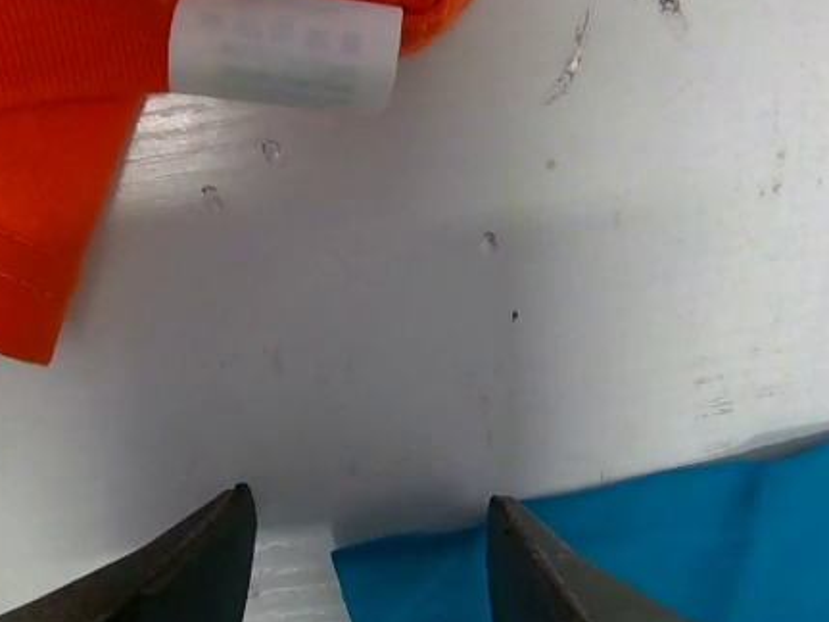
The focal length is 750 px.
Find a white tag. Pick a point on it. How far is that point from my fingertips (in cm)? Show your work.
Where the fingertips would meet: at (368, 509), depth ≈ 14.9 cm
White tag: at (250, 41), depth ≈ 8.4 cm
Ahead = object depth - fingertip depth = 8.4 - 14.9 = -6.5 cm
Right of the fingertips ≈ -1.1 cm
Down from the fingertips ≈ -6.0 cm
Straight-line distance = √(ahead² + right² + down²) = √((-6.5)² + (-1.1)² + (-6.0)²) = 8.9 cm
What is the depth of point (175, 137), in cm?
12.2
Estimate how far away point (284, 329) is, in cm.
13.9
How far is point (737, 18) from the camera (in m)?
0.127
